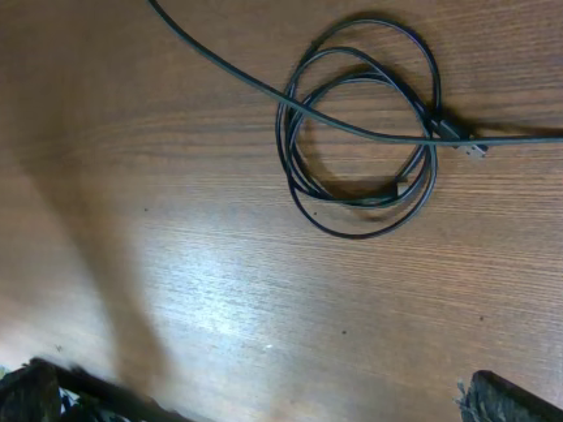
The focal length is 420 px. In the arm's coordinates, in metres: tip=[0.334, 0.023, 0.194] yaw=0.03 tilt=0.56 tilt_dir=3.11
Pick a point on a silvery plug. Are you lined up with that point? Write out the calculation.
Silvery plug: pixel (476, 149)
Where the gripper would land: (447, 183)
Gap right in the picture ≈ 0.013 m
Gap up in the picture ≈ 0.023 m
Picture right, in the arm's axes = (cos(yaw), sin(yaw)) = (cos(0.03), sin(0.03)) = (1.000, 0.030)
Picture up, in the arm's axes = (-sin(yaw), cos(yaw)) = (-0.030, 1.000)
Move = gap right × picture right + gap up × picture up = 0.013 × (1.000, 0.030) + 0.023 × (-0.030, 1.000) = (0.012, 0.023) m
Goal = tip + move = (0.334, 0.023) + (0.012, 0.023) = (0.346, 0.046) m
Distance to move = √(0.012² + 0.023²) = 0.026 m
Lined up (within 0.02 m)? 0.026 ≥ 0.02, so no
